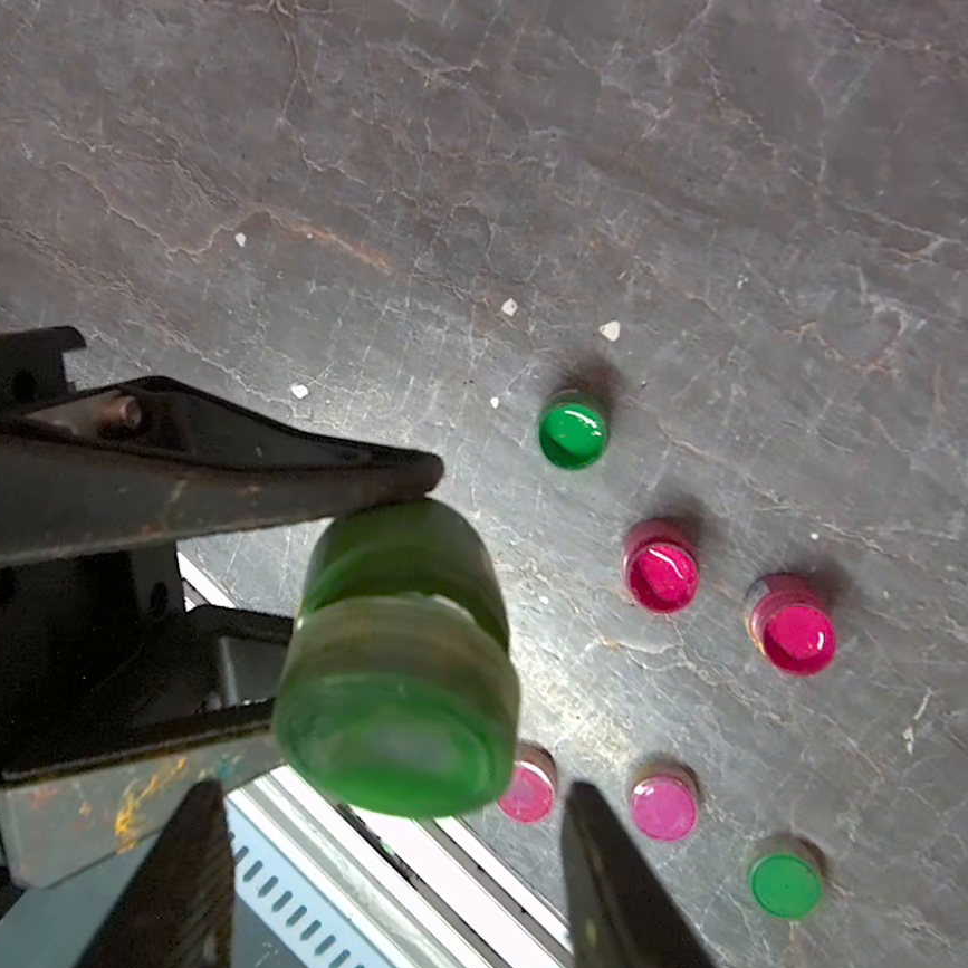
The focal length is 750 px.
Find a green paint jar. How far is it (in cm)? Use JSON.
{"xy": [395, 710], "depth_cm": 9.8}
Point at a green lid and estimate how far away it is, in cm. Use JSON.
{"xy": [574, 427], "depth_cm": 33.3}
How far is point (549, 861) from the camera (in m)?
0.39
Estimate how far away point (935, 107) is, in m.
0.31
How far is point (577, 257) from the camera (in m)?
0.35
